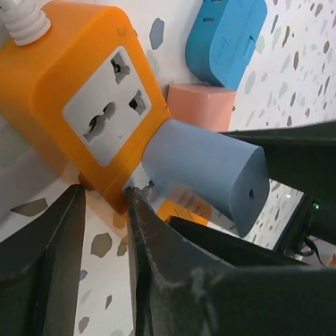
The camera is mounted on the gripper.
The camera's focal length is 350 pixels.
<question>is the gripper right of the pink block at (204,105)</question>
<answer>No</answer>
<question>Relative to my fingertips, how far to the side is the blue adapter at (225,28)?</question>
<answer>Right by 0.067 metres</answer>
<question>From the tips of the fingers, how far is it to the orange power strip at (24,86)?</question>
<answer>0.064 metres</answer>
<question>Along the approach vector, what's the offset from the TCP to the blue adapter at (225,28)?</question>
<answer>0.096 metres</answer>
